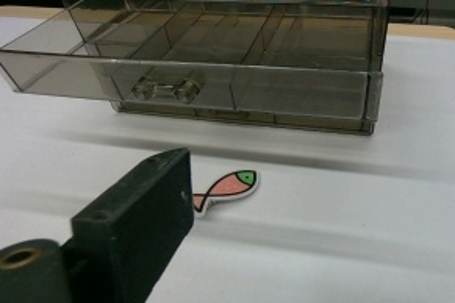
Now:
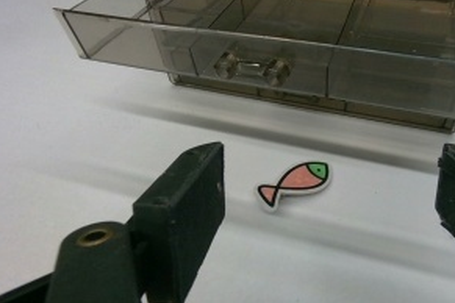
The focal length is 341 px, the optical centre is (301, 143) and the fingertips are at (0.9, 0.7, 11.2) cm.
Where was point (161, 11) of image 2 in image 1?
[97, 45]
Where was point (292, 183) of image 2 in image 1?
[221, 190]
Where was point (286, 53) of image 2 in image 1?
[195, 75]
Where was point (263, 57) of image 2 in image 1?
[175, 79]
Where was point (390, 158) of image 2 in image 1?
[314, 162]
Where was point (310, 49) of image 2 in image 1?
[215, 69]
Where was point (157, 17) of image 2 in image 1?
[94, 51]
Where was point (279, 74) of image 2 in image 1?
[187, 92]
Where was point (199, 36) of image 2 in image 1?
[120, 65]
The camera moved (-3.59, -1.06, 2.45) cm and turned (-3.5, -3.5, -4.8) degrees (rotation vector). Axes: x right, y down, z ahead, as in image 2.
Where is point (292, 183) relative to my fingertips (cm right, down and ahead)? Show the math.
Match in image 1: (221, 190)
Lens distortion: small
Without the rotation = (221, 190) rotated by (3.5, 3.5, 4.8) degrees = (240, 163)
Disparity in x = 240 - 292 = -52 px
Pixels from centre = 240 - 301 = -61 px
Depth = (focal length * move right - pixels from centre * move ahead) / disparity = (341 * (-3.59) - (-61) * 2.45) / (-52) = (-1224.19 - (-149.45)) / (-52) = -1074.74 / (-52) = 20.7 cm
Right of the camera = (x - centre x) * depth / focal length = (292 - 301) * 20.7 / 341 = -0.5 cm
Down from the camera = (y - centre y) * depth / focal length = (183 - 143) * 20.7 / 341 = 2.4 cm
From the fingertips = (right, down, depth) - fingertips = (-0.5, 2.4, 20.7) - (0.9, 0.7, 11.2) = (-1.4, 1.7, 9.5) cm
Between the fingers? no
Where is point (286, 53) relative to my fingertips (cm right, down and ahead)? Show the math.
Match in image 1: (195, 75)
Lens distortion: small
Without the rotation = (195, 75) rotated by (3.5, 3.5, 4.8) degrees = (223, 47)
Disparity in x = 223 - 286 = -63 px
Pixels from centre = 223 - 301 = -78 px
Depth = (focal length * move right - pixels from centre * move ahead) / disparity = (341 * (-3.59) - (-78) * 2.45) / (-63) = (-1224.19 - (-191.1)) / (-63) = -1033.09 / (-63) = 16.4 cm
Right of the camera = (x - centre x) * depth / focal length = (286 - 301) * 16.4 / 341 = -0.7 cm
Down from the camera = (y - centre y) * depth / focal length = (53 - 143) * 16.4 / 341 = -4.3 cm
From the fingertips = (right, down, depth) - fingertips = (-0.7, -4.3, 16.4) - (0.9, 0.7, 11.2) = (-1.6, -5.0, 5.2) cm
Between the fingers? no
